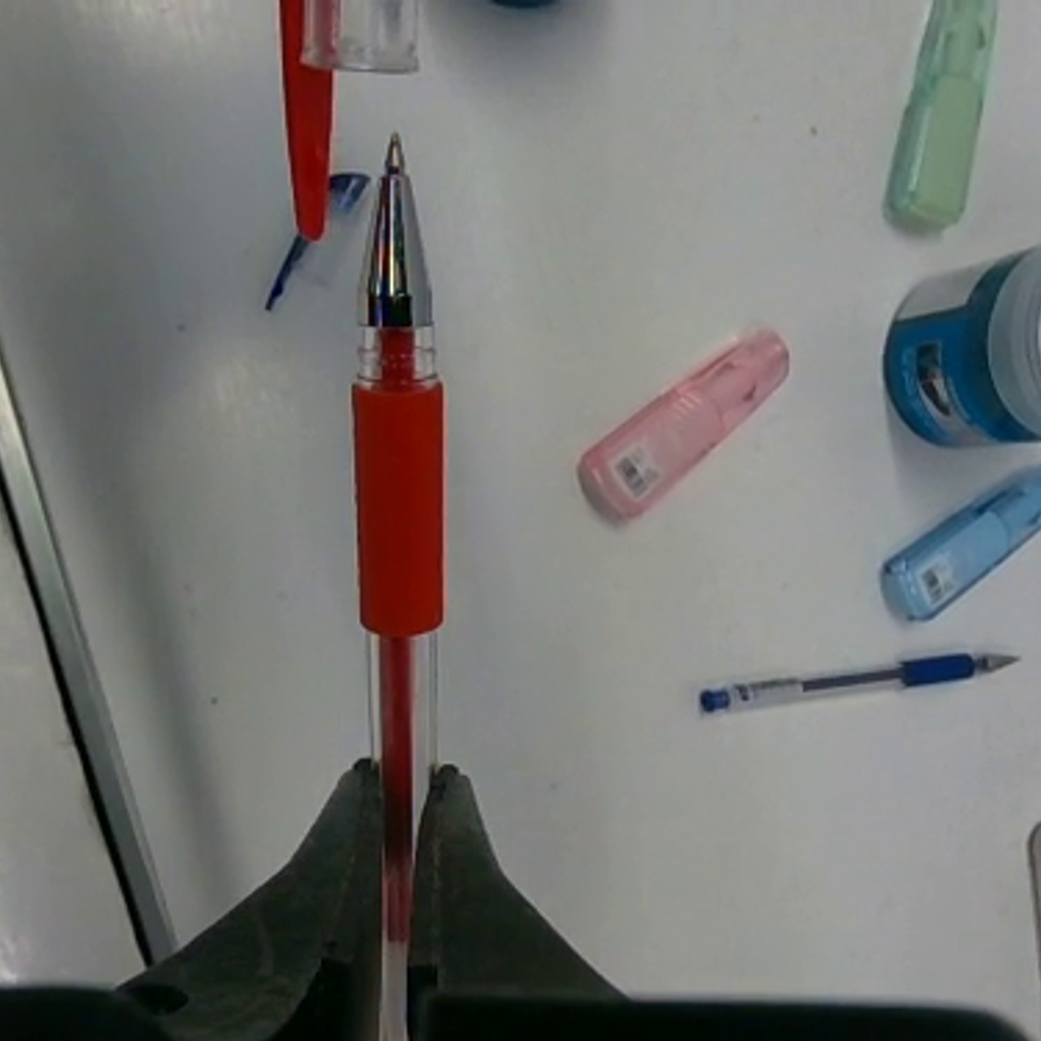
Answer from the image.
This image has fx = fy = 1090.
(1) Give me the range from the camera to the blue-white tape roll. Give it in centimetres. Use a full sentence.
Solution: The blue-white tape roll appears at a camera distance of 33.0 cm.
(2) Tell me how far into the scene the red pen at (397, 513) sits, measured from the camera. Give it in centimetres. Use a full sentence.
Solution: From the lens, the red pen at (397, 513) is about 12.2 cm away.
(3) how long is the pink clip at (685, 424)
Give it in centimetres. Use a full sentence.
Solution: A ruler laid along the pink clip at (685, 424) would read about 8.8 cm.
(4) Measure the straight-line distance from the blue clip at (973, 538) to the red pen at (397, 513). Give it in centimetres. Use a full sentence.
Solution: The blue clip at (973, 538) and the red pen at (397, 513) sit about 34.3 cm from each other.
(5) How wide should I open the fingers to get around the pink clip at (685, 424) in centimetres? Use a full sentence.
Solution: Side to side, the width of the pink clip at (685, 424) is about 2.6 cm.
(6) Please compute the straight-line distance between the green clip at (942, 112) and the thin blue pen at (856, 679). Give it in centimetres. Use a full sentence.
Solution: From the green clip at (942, 112) to the thin blue pen at (856, 679) it is 20.2 cm.
